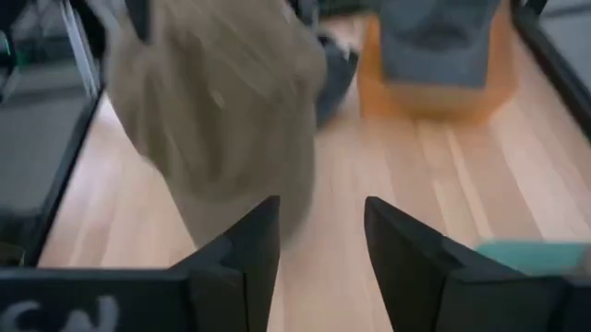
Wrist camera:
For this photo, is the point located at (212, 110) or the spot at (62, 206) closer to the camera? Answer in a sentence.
Between the point located at (212, 110) and the spot at (62, 206), the one more in the foreground is the point located at (212, 110).

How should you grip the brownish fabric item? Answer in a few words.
Gently pinch a fold of it.

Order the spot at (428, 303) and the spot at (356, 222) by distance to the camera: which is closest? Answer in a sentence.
Weighing the spot at (428, 303) against the spot at (356, 222) for camera distance, the nearer is the spot at (428, 303).

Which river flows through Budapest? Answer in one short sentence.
The Danube flows through Budapest.

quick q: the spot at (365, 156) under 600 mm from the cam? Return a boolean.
true

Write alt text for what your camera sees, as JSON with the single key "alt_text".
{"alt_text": "Blurry view past two dark gripper fingers of a brownish fabric item above a light wooden surface, with an orange container holding something grey behind it."}

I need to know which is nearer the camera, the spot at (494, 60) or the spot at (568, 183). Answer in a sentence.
Out of the spot at (494, 60) and the spot at (568, 183), closest to the camera is the spot at (568, 183).

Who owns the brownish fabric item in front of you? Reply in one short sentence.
I can't tell from the photo who owns it.

